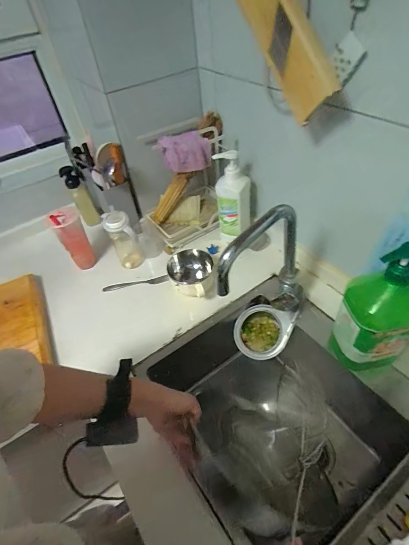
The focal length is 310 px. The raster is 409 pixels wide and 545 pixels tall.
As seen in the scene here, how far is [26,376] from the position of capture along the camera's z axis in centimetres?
38.0

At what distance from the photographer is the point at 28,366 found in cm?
38.3

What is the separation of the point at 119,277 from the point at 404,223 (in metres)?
0.697

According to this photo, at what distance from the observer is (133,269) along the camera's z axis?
0.909 meters

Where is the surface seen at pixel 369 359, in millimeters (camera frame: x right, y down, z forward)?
(317, 167, 589)

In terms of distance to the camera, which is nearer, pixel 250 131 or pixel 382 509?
pixel 382 509

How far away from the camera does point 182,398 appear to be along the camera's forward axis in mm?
509

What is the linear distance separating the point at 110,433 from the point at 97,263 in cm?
58.7

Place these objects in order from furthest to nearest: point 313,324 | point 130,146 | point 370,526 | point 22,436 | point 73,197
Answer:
point 73,197
point 130,146
point 313,324
point 370,526
point 22,436

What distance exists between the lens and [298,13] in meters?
0.480

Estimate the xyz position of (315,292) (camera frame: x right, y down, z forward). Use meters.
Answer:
(0.282, 0.051, 0.782)

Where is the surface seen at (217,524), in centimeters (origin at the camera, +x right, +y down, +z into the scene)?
(2.3, 43.6, 53.5)

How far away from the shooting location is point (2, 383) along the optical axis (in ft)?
1.210

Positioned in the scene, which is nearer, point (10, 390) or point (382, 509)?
point (10, 390)

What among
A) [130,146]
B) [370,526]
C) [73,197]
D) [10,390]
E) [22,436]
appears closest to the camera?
[10,390]

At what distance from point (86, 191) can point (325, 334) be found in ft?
2.744

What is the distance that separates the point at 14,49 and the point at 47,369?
3.641 ft

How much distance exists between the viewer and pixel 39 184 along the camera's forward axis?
1.008 m

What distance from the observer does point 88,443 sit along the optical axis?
0.432 metres

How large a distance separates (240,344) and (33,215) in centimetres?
78.6

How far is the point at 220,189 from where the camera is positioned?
0.818 metres

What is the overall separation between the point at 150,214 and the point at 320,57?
63.7 cm

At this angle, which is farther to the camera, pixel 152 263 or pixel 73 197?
pixel 73 197
